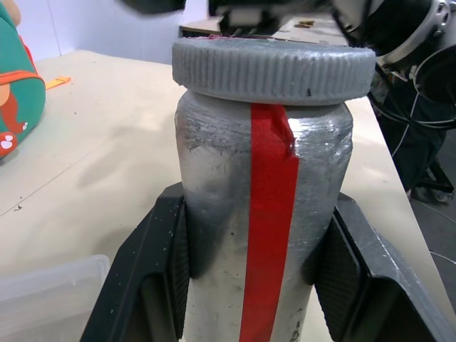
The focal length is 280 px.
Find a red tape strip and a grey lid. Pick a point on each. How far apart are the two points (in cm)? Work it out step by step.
Red tape strip: at (274, 160), depth ≈ 5.8 cm
Grey lid: at (249, 70), depth ≈ 5.5 cm
Gap across the image ≈ 1.8 cm
Depth gap = 5.8 - 5.5 = 0.3 cm
Distance = sqrt(gap across the image^2 + depth gap^2) = sqrt(1.8^2 + 0.3^2) = 1.8 cm
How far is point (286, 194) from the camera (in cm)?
6.1
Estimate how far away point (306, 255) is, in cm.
7.0
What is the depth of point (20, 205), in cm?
27.8
